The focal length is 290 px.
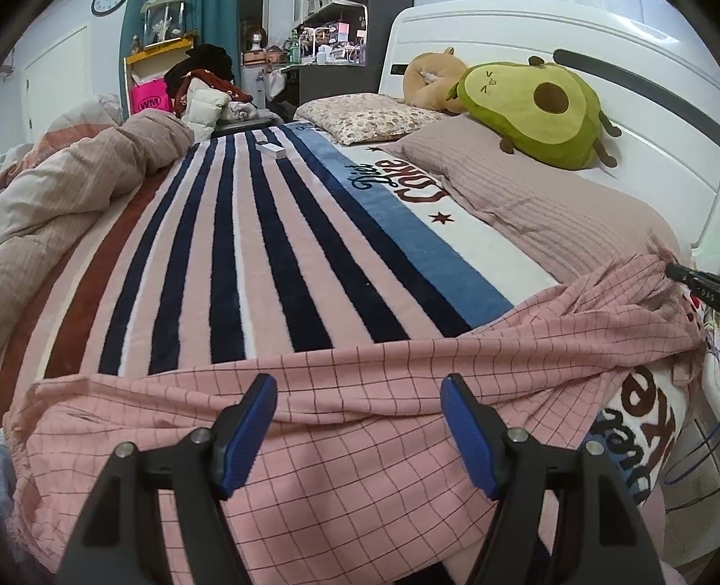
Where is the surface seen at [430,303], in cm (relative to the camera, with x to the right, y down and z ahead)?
(7.1, 1.1, 28.5)

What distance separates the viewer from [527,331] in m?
0.205

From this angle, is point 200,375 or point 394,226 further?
point 394,226

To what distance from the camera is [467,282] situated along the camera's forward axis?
1.025 ft

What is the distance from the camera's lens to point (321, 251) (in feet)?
1.142

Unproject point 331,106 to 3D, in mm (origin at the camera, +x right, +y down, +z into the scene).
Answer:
(-113, -736, 962)

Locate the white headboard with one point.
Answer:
[643, 99]

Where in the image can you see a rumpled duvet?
(66,193)

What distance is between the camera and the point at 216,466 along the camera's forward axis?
6.1 centimetres

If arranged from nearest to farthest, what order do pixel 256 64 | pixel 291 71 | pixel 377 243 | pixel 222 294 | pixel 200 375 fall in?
1. pixel 200 375
2. pixel 222 294
3. pixel 377 243
4. pixel 291 71
5. pixel 256 64

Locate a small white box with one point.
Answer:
(271, 149)

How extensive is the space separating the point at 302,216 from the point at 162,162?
1.918 ft

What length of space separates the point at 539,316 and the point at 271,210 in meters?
0.398

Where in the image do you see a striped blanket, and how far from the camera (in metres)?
(230, 249), 0.350 metres

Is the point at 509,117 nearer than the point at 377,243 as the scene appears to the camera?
No

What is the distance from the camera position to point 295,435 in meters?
0.157

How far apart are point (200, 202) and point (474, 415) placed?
1.829 ft

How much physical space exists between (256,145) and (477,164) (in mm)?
624

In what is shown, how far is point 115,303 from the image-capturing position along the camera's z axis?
262mm

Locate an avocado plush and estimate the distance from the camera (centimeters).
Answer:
(535, 113), 44.3 centimeters

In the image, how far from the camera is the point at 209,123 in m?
1.342

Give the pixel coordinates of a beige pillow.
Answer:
(540,207)

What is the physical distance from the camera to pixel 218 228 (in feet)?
1.294
